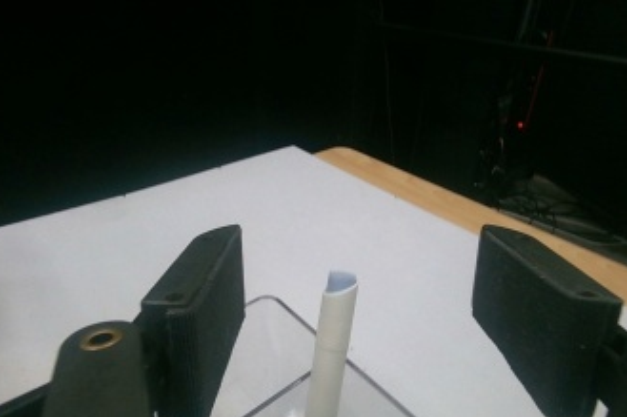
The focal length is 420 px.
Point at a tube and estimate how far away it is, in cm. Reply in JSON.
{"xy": [328, 372], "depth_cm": 15.1}
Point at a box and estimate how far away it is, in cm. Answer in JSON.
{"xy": [384, 398], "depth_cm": 15.3}
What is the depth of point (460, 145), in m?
1.652
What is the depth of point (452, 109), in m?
1.590
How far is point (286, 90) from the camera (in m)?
1.122
